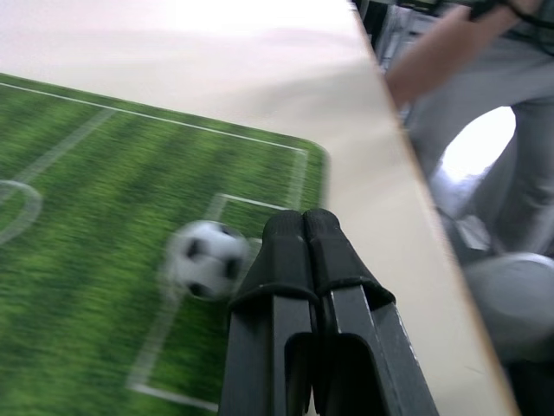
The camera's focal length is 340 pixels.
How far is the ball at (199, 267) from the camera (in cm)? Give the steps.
Physical size ≈ 2.3 cm
Endpoints: (186, 291), (224, 225)
Size in the image = √((224 - 186)² + (291 - 225)²) = 76 px
Distance = focal length · physical size / size in the image = 340 · 2.3 / 76 = 10.3 cm
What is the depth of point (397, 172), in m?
0.175
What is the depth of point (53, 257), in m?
0.110
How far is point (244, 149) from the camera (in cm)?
17.1
